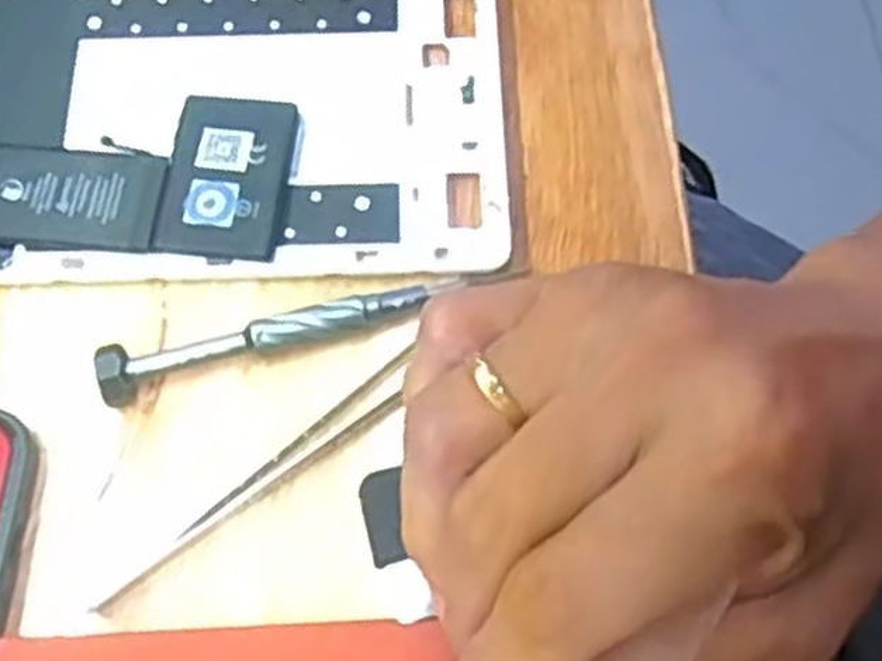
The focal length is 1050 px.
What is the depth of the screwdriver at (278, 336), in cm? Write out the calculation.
Edges: (94, 358), (460, 285)
Physical span parallel to the image plane ≈ 11.0 cm
Span in pixels = √((460 - 94)² + (358 - 285)²) = 373 px
Depth = focal length × physical span / span in pixels = 1050 × 11.0 / 373 = 31.0 cm
